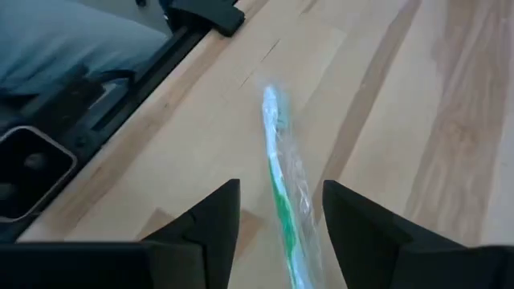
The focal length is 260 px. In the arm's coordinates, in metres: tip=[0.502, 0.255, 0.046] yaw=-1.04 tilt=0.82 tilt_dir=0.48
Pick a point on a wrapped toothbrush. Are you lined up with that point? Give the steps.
Wrapped toothbrush: pixel (280, 181)
Where the gripper would land, going straight down: (270, 213)
Offset right in the image: about 0.007 m
Offset up in the image: about 0.019 m
Image right, in the arm's axes = (cos(yaw), sin(yaw)) = (cos(-1.04), sin(-1.04)) = (0.506, -0.862)
Image up, in the arm's axes = (-sin(yaw), cos(yaw)) = (0.862, 0.506)
Move = offset right * image right + offset up * image up = 0.007 * (0.506, -0.862) + 0.019 * (0.862, 0.506) = (0.020, 0.004) m
Goal = tip + move = (0.502, 0.255) + (0.020, 0.004) = (0.522, 0.259) m
Length of the move = sqrt(0.020^2 + 0.004^2) = 0.02040 m
Lined up (within 0.02 m)? 0.02040 >= 0.02, so no
